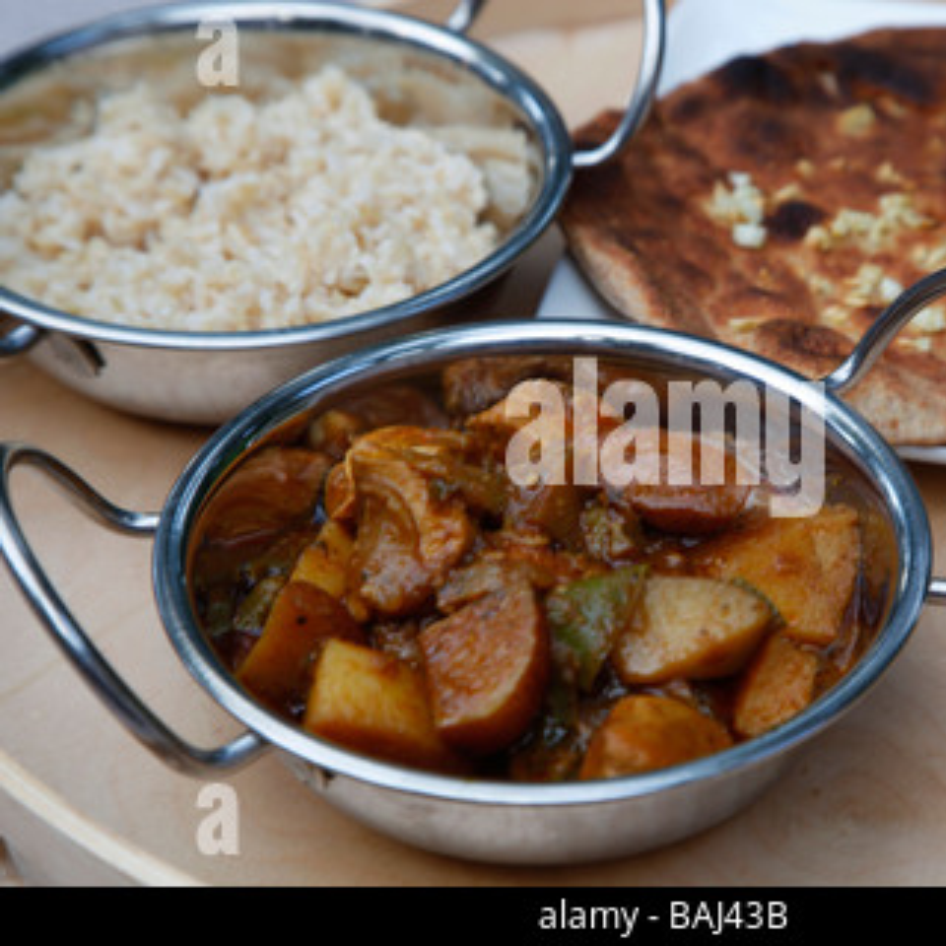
### what is distance between the potato chunk at (489,669) and the green pepper piece at (592,619)
roughly 24 mm

### How wide does the hand have to open to take the green pepper piece at (592,619)?
Looks like 15 mm.

### What's the grasp width for the potato chunk at (489,669)?
Maybe 24 mm.

### What's the overall length of the curry at (518,595)?
About 129 mm.

### Give me the depth of the green pepper piece at (592,619).
Estimated at 412 mm.

